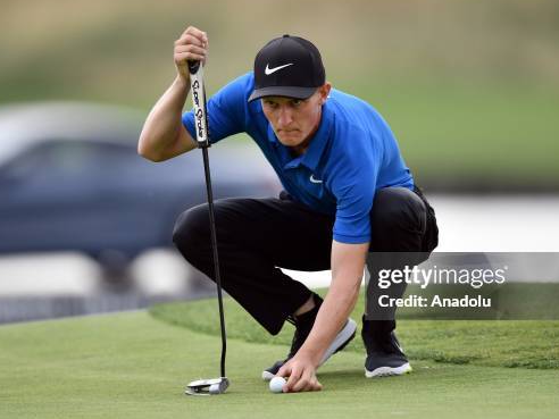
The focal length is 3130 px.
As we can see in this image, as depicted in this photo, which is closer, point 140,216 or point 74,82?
point 140,216

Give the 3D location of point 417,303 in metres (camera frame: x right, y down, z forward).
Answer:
(0.70, 0.48, 15.87)

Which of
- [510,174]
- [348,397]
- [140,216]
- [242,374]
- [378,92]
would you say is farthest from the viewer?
[378,92]

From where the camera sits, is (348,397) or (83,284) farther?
(83,284)

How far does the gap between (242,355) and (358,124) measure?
320cm

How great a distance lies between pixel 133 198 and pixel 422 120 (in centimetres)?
4284

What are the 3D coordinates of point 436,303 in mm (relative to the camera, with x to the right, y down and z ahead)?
(802, 481, 15979)

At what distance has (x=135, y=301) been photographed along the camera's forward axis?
22.9 meters

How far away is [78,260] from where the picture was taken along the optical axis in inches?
1547

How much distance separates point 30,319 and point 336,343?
8559mm

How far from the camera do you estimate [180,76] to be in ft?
46.8

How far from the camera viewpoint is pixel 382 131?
14.6 metres

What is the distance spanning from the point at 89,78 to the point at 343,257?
65.9 m

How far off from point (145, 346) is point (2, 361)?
3.33ft

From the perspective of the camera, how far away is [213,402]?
13.0 metres

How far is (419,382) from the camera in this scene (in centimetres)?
1402

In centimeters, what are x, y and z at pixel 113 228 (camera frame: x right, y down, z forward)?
(-176, 20, 3323)

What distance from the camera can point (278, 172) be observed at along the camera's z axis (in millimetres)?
14852

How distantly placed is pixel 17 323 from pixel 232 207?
6.29 metres

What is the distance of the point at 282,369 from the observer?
1370 centimetres

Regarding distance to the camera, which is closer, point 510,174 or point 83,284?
point 83,284

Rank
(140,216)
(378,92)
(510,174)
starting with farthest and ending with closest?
(378,92) > (510,174) > (140,216)

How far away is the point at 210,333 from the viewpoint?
18.6 metres
